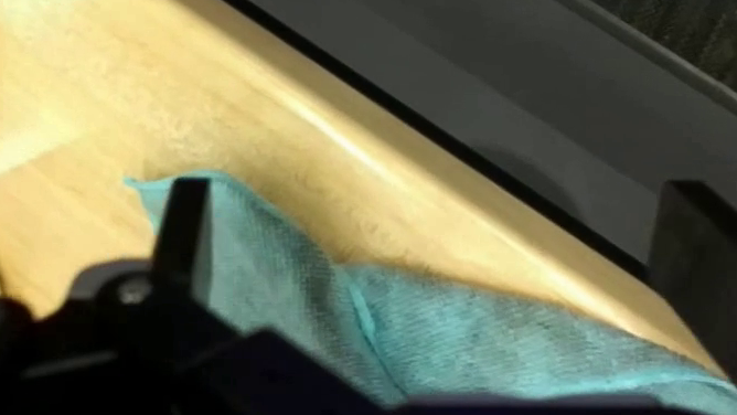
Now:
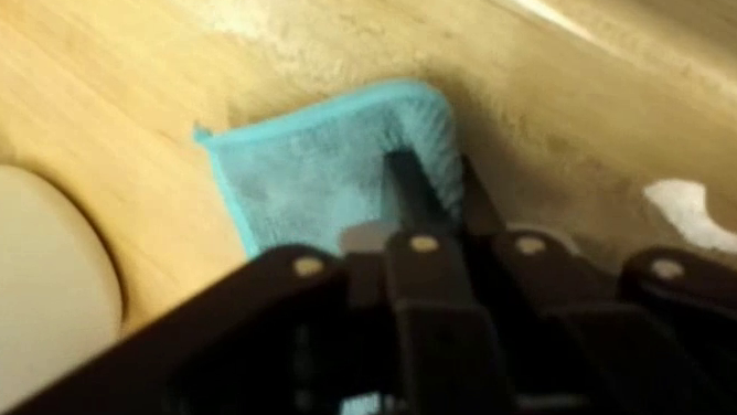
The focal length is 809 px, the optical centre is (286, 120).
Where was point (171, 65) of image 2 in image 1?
[93, 143]
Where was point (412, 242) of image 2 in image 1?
on the gripper
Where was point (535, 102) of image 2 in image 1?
[312, 168]
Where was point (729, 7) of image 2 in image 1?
[398, 131]
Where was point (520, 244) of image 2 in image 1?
on the gripper
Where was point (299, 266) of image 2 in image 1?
on the gripper
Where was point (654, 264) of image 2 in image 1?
on the gripper
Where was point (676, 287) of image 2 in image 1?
on the gripper
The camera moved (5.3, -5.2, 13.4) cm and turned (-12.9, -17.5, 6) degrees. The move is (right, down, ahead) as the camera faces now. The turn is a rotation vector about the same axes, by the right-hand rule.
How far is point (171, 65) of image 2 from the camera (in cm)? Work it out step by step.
Same point in image 1: (93, 143)
Lens distortion: small
Without the rotation = (93, 143) rotated by (12.9, 17.5, -6) degrees = (337, -34)
Parallax in x = 337 - 171 = 166 px
Pixels from centre = 337 - 286 = 51 px
Depth = (focal length * move right - pixels from centre * move ahead) / parallax = (809 * 5.3 - 51 * 13.4) / 166 = (4287.7 - 683.4) / 166 = 3604.3 / 166 = 21.7 cm
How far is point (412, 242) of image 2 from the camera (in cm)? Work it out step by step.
Same point in image 1: it moves with the camera, so can't triangulate
Depth by eye ≈ 12.7 cm
